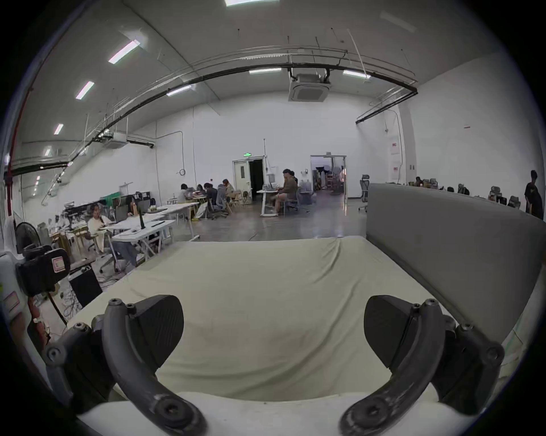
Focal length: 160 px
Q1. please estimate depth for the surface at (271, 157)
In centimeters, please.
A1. approximately 687.4 centimeters

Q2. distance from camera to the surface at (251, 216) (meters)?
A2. approximately 4.975 meters

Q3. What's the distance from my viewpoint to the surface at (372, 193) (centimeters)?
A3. approximately 121.0 centimeters

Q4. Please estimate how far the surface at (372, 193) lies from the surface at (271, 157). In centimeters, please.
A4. approximately 625.2 centimeters

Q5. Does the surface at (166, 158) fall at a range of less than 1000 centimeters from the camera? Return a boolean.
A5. true

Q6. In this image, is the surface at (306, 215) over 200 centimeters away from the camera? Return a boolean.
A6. true

